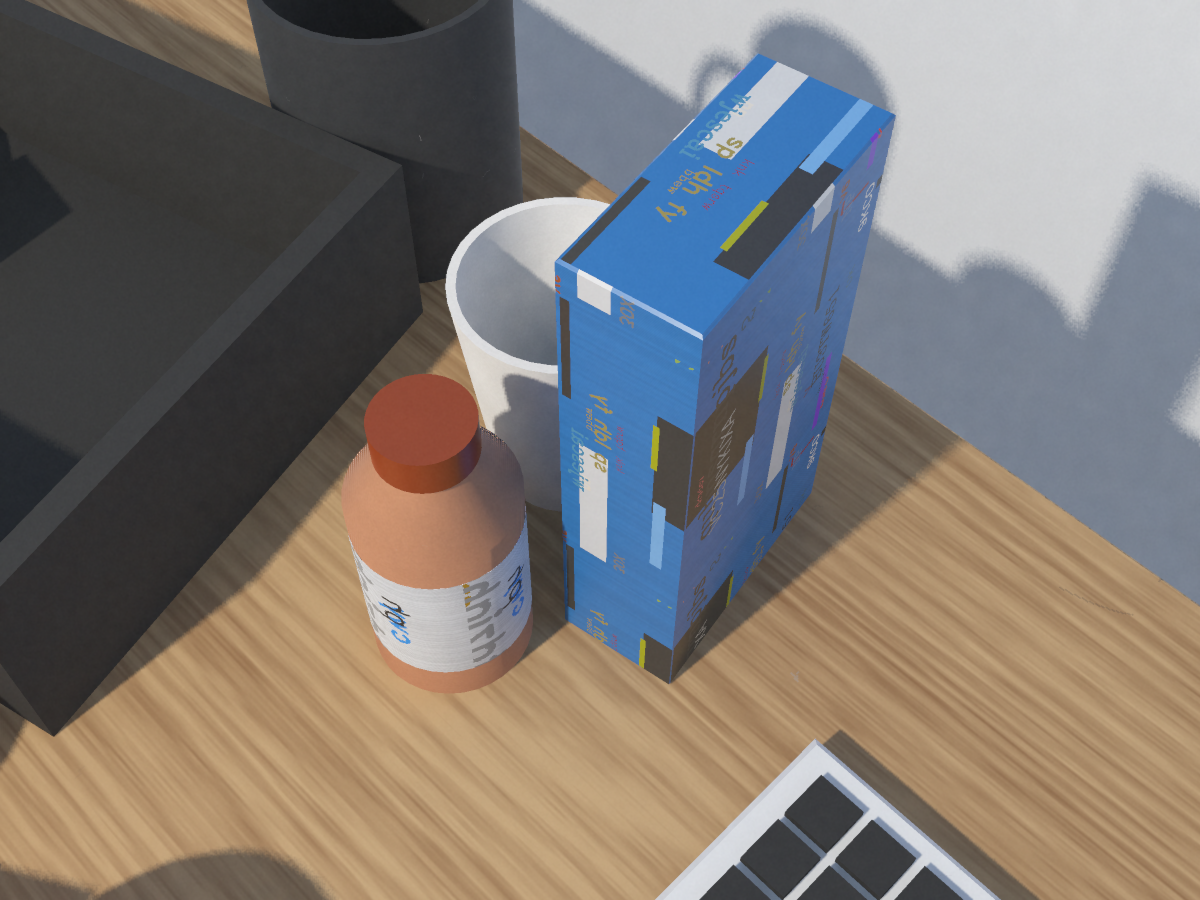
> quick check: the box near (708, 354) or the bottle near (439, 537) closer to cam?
The box.
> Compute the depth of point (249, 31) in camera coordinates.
639 mm.
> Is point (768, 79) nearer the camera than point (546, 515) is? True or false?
True.
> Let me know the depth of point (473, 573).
400 mm.
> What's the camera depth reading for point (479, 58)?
486 mm.
